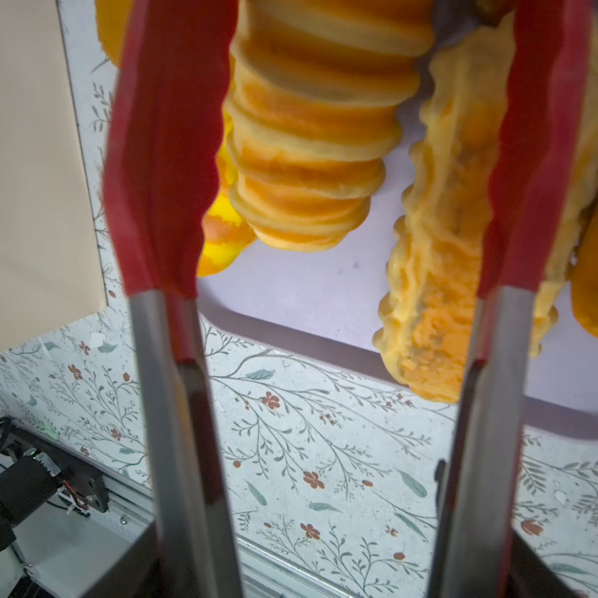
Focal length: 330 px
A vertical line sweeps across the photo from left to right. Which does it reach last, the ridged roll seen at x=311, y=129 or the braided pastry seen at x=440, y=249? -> the braided pastry
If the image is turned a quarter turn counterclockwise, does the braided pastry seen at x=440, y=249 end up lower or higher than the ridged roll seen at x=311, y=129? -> higher
